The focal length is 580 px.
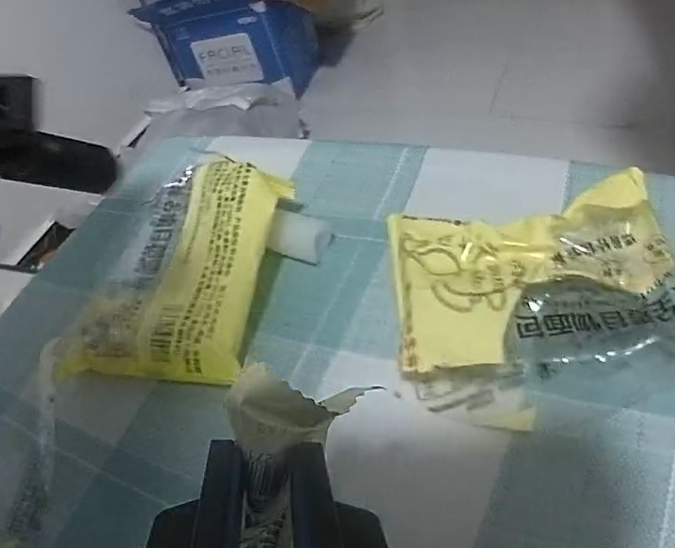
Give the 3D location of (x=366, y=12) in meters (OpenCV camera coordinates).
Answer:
(0.094, -0.721, 1.492)

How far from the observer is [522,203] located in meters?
0.25

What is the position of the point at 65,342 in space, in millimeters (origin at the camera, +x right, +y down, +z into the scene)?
(-131, 32, 257)

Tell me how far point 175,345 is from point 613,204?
0.585ft

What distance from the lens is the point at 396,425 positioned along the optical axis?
0.19 m

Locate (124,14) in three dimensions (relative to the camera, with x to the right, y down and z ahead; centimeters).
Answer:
(-43.8, -56.3, 109.3)

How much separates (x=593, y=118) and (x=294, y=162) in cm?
84.8

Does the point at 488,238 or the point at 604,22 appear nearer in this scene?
the point at 488,238

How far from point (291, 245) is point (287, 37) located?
1.06 meters

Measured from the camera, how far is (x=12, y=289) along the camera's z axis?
30.10 inches

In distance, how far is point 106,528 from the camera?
0.18 metres

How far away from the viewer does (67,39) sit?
97.4cm

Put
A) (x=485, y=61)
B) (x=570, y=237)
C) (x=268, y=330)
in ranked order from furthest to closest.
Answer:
(x=485, y=61) > (x=268, y=330) > (x=570, y=237)

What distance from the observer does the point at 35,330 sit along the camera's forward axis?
0.885 feet

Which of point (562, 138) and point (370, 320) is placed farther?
point (562, 138)

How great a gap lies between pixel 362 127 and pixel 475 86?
0.26 meters

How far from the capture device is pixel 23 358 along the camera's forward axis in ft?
0.84

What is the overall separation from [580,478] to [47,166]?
188 mm

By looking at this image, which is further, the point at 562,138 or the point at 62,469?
the point at 562,138

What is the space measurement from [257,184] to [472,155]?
0.352 ft

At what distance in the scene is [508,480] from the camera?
0.17 m

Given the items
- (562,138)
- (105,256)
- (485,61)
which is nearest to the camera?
(105,256)

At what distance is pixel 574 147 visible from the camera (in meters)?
0.92
